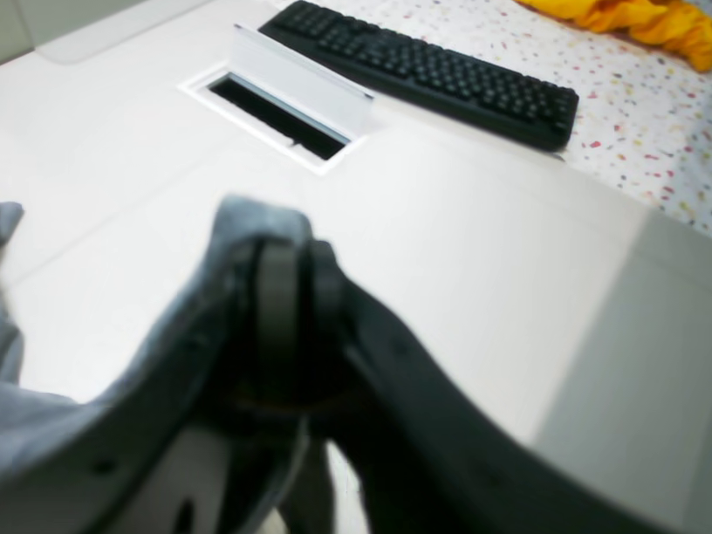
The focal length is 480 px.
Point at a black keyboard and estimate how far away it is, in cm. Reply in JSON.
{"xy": [495, 99], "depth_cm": 59.7}
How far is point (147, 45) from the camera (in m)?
0.642
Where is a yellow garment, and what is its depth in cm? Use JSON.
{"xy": [665, 22], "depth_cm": 70.4}
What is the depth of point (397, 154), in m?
0.561
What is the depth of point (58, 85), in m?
0.579
